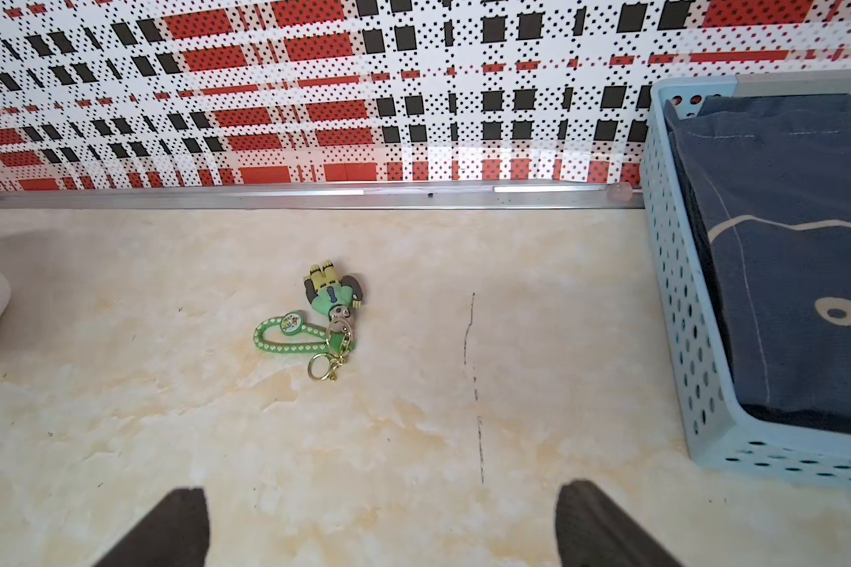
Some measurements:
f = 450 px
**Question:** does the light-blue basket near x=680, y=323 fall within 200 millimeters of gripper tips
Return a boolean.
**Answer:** false

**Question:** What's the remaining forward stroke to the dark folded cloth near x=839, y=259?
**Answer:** ~169 millimeters

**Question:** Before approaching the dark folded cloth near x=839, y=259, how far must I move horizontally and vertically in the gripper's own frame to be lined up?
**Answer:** right by 263 millimeters / down by 22 millimeters

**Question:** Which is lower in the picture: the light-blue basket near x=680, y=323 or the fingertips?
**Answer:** the fingertips

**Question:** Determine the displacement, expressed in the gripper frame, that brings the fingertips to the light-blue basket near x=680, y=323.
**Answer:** right by 210 millimeters / down by 83 millimeters / forward by 201 millimeters

